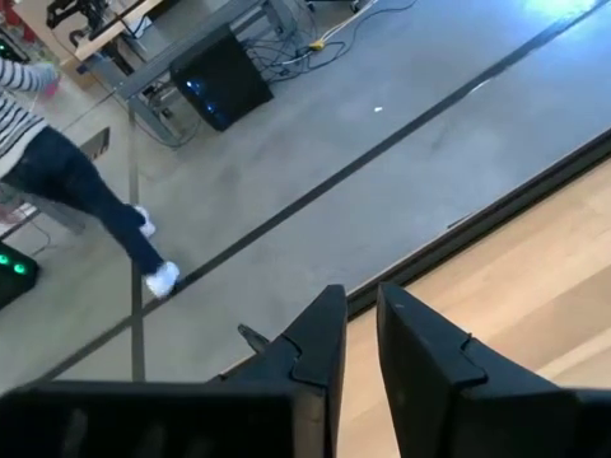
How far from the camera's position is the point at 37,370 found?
221.8cm

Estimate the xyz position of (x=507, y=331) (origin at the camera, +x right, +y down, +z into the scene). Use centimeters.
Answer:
(19.4, 9.9, 38.9)

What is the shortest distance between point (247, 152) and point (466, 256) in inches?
84.71

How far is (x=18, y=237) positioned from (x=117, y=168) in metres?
0.879

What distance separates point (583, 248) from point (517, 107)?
151.2 centimetres

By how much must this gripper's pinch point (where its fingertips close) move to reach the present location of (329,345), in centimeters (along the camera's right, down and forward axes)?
(-0.8, 0.0, -3.9)

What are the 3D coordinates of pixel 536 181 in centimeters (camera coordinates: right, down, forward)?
(25.4, -5.2, 44.6)

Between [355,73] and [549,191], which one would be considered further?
[355,73]

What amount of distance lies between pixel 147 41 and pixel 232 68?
71.4 cm

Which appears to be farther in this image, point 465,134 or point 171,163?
point 171,163

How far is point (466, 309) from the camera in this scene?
0.421m

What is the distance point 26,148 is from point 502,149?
1.883 metres

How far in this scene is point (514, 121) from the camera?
5.408ft

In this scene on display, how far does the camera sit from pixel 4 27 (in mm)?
3236

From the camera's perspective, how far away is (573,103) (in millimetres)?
1565

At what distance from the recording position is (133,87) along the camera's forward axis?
265.5cm

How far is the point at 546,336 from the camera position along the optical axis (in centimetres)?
36.9

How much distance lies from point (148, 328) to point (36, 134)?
971mm

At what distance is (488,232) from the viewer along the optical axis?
0.459 m

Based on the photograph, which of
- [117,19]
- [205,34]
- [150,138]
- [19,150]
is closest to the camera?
[19,150]

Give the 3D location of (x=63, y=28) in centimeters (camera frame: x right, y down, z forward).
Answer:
(-138.8, -114.8, 237.4)

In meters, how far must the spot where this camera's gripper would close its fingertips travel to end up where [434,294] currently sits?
0.366

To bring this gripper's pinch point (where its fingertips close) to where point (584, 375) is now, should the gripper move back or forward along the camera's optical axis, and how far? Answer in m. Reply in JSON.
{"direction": "forward", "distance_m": 0.229}

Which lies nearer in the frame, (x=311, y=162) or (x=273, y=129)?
(x=311, y=162)

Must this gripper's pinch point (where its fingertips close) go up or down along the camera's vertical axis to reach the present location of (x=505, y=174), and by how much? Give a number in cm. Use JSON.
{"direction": "up", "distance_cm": 22.1}

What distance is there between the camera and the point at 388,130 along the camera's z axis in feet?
6.498

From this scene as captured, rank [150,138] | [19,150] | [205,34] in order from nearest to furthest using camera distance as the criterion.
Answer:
[19,150] → [205,34] → [150,138]
